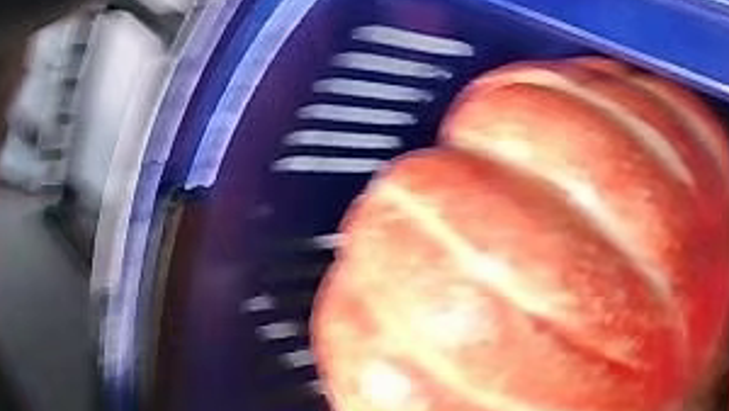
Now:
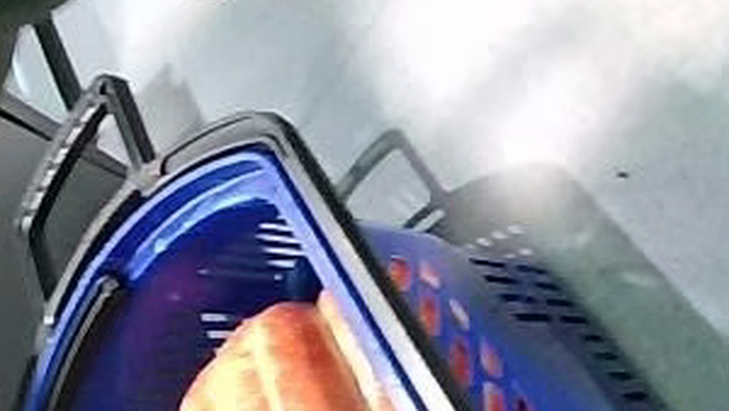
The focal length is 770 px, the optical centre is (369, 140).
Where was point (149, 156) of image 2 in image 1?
[179, 30]
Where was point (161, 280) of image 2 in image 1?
[241, 184]
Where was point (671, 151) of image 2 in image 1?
out of view
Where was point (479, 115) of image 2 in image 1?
out of view
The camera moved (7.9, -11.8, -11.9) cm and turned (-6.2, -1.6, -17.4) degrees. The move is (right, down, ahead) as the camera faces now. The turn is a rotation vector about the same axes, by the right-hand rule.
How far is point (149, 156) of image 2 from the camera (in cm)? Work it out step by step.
Same point in image 1: (179, 30)
Lens distortion: small
With the camera's turn undone = (179, 30) rotated by (6.2, 1.6, 17.4) degrees = (252, -105)
Shift in y = -105 - 156 = -261 px
Pixels from centre = -105 - 140 = -245 px
Depth = (focal length × move down - pixels from centre × move ahead) / shift = (770 × (-11.8) - (-245) × (-11.9)) / (-261) = (-9086 - 2915.5) / (-261) = -12001.5 / (-261) = 46.0 cm
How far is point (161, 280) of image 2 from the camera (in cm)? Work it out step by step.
Same point in image 1: (241, 184)
Lens distortion: small
With the camera's turn undone = (241, 184) rotated by (6.2, 1.6, 17.4) degrees = (268, 65)
Shift in y = 65 - 280 = -215 px
Pixels from centre = 65 - 140 = -75 px
Depth = (focal length × move down - pixels from centre × move ahead) / shift = (770 × (-11.8) - (-75) × (-11.9)) / (-215) = (-9086 - 892.5) / (-215) = -9978.5 / (-215) = 46.4 cm
